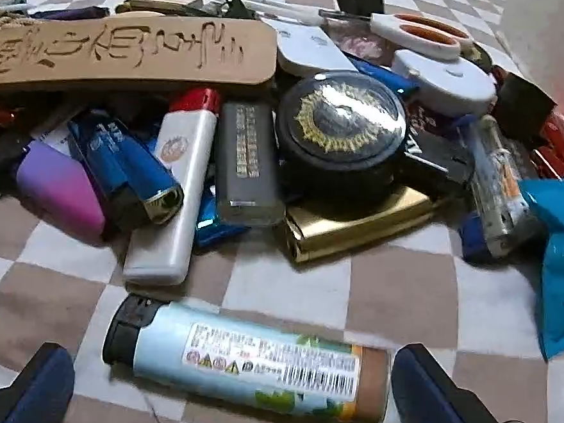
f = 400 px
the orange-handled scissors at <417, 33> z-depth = 0.192 m
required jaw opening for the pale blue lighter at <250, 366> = 0.023 m
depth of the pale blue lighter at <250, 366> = 0.100 m
